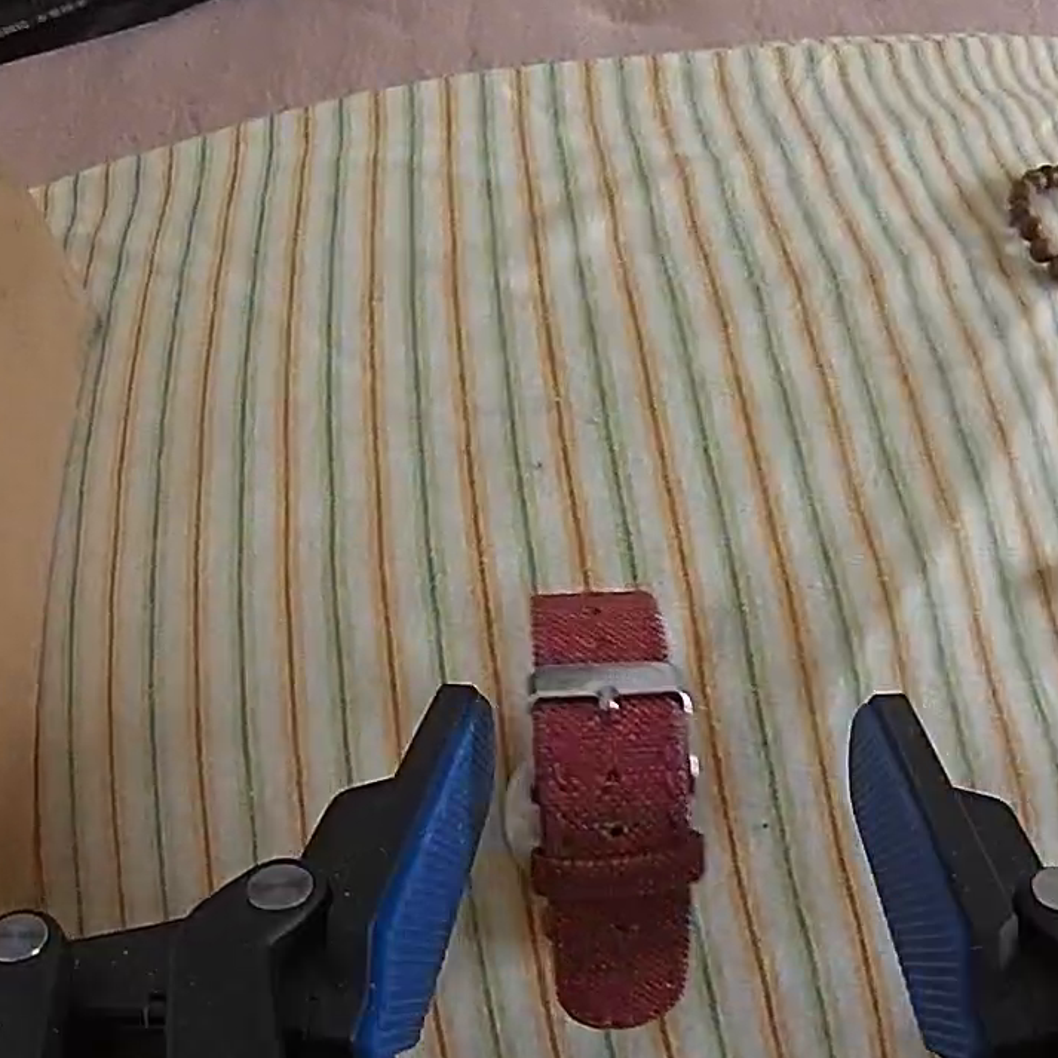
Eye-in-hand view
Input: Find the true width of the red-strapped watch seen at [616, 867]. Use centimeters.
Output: approximately 1.8 cm
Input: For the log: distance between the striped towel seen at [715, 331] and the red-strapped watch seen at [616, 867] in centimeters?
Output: approximately 12.5 cm
